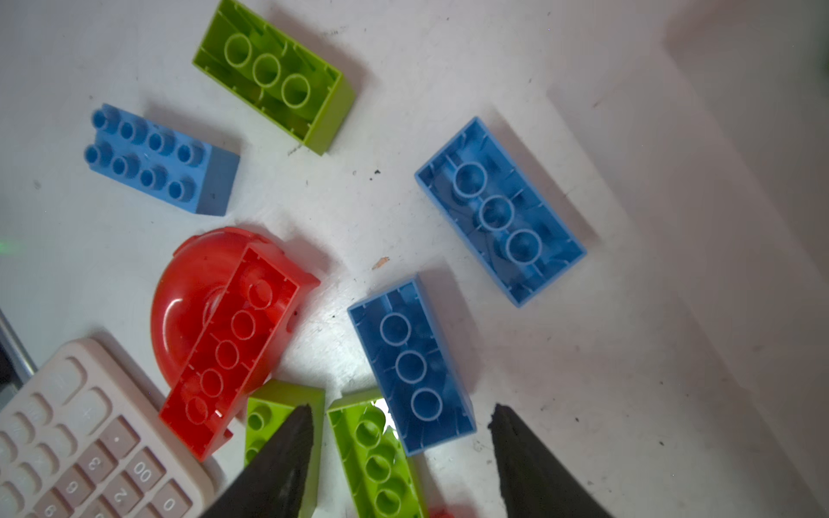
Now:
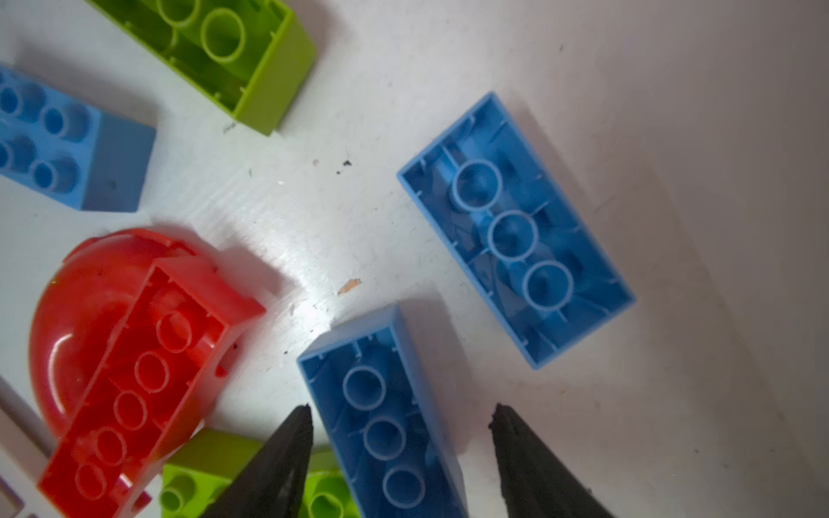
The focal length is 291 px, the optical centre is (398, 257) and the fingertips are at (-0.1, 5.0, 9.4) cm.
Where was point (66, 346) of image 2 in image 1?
[177, 313]
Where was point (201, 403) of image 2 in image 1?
[275, 351]
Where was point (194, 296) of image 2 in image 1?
[275, 267]
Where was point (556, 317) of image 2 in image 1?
[531, 268]
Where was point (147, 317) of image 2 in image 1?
[241, 286]
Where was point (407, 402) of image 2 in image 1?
[428, 342]
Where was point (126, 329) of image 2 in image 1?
[227, 294]
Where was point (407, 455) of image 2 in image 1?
[428, 380]
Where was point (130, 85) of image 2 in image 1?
[222, 126]
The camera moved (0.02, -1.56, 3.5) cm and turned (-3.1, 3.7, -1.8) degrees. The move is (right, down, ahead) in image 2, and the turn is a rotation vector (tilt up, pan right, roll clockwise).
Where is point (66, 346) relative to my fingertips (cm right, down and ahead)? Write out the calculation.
In image 1: (177, 313)
Lens distortion: small
Corrected for the turn = (177, 313) rotated by (3.1, -3.7, 1.8) degrees = (146, 292)
Parallax in x = 146 - 66 = 80 px
Pixels from centre = 146 - 398 = -252 px
Depth = (focal length × move right - pixels from centre × move ahead) / parallax = (291 × 0.02 - (-252) × 3.5) / 80 = (5.82 - (-882)) / 80 = 887.82 / 80 = 11.1 cm
Right of the camera ≈ -12.7 cm
Down from the camera ≈ 3.2 cm
Offset = (right, down, depth) - fingertips = (-12.7, 3.2, 11.1) - (-0.1, 5.0, 9.4) = (-12.6, -1.8, 1.7) cm
Would the fingertips close on that exact spot? no
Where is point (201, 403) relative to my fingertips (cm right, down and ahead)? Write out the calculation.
In image 1: (275, 351)
Lens distortion: small
Corrected for the turn = (275, 351) rotated by (3.1, -3.7, 1.8) degrees = (252, 332)
Parallax in y = 332 - 403 = -71 px
Pixels from centre = 332 - 257 = 75 px
Depth = (focal length × move down - pixels from centre × move ahead) / parallax = (291 × (-1.56) - 75 × 3.5) / (-71) = (-453.96 - 262.5) / (-71) = -716.46 / (-71) = 10.1 cm
Right of the camera ≈ -6.9 cm
Down from the camera ≈ 4.8 cm
Offset = (right, down, depth) - fingertips = (-6.9, 4.8, 10.1) - (-0.1, 5.0, 9.4) = (-6.8, -0.2, 0.7) cm
Would the fingertips close on that exact spot? no
